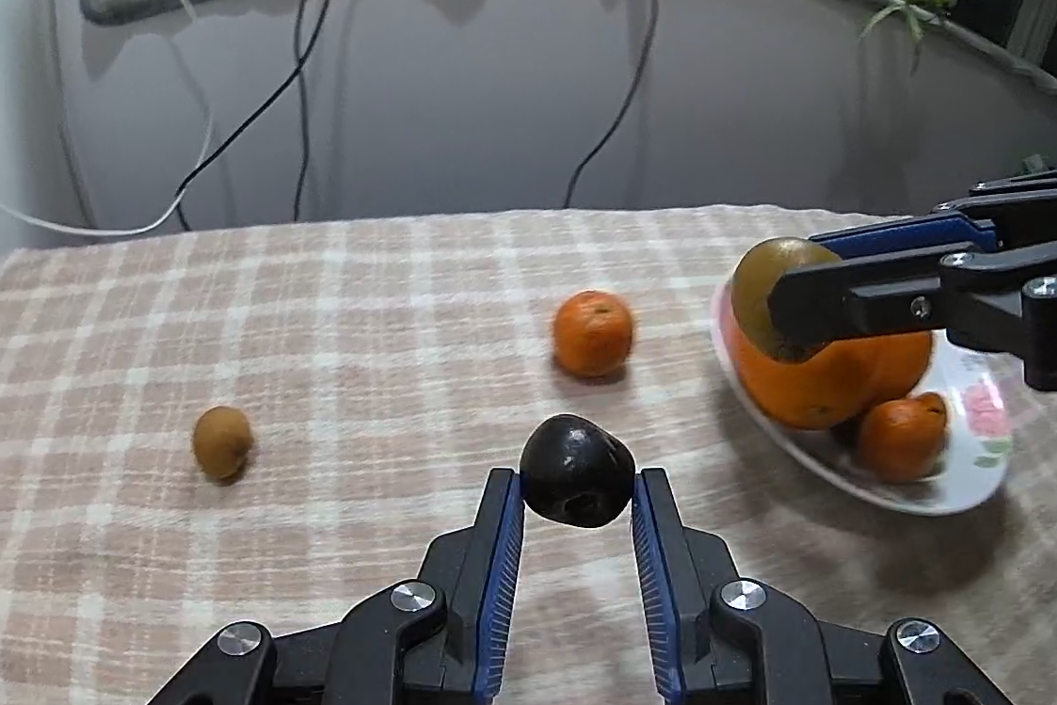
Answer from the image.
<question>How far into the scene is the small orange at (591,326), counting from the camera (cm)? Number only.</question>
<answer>24.9</answer>
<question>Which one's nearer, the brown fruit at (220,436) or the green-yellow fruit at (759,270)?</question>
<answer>green-yellow fruit</answer>
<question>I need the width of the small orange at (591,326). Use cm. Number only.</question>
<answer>3.6</answer>
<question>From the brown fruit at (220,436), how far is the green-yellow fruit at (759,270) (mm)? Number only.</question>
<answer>192</answer>
